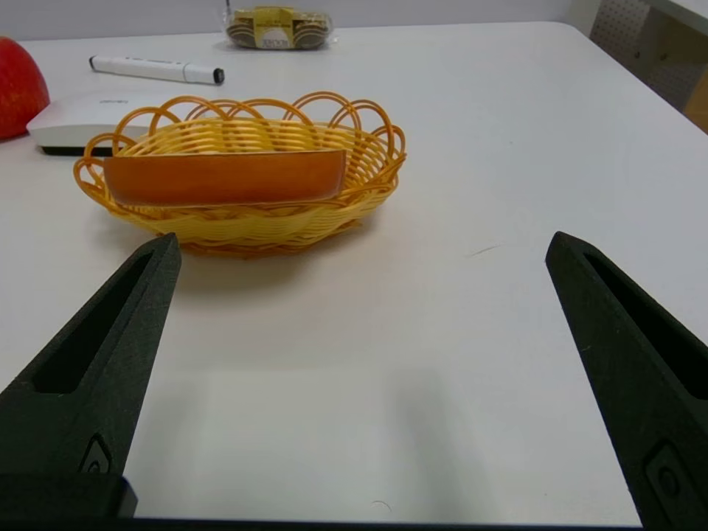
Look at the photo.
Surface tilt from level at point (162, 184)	65 degrees
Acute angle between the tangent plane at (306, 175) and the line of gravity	20 degrees
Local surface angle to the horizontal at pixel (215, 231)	57 degrees
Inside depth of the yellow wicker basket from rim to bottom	0.053 m
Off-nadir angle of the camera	47 degrees
